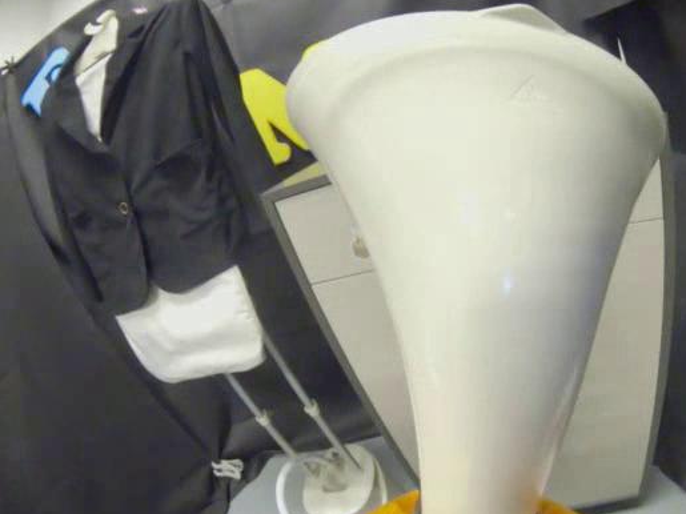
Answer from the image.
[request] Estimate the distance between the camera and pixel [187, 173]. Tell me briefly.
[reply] About 23.4 in.
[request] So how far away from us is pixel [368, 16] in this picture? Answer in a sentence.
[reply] The camera is 33.0 in from pixel [368, 16].
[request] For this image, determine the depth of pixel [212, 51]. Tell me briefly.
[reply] Depth: 22.0 in.
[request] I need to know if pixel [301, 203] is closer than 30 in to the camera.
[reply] Yes.
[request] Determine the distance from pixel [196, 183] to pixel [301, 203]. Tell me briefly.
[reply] Roughly 7.8 in in a straight line.
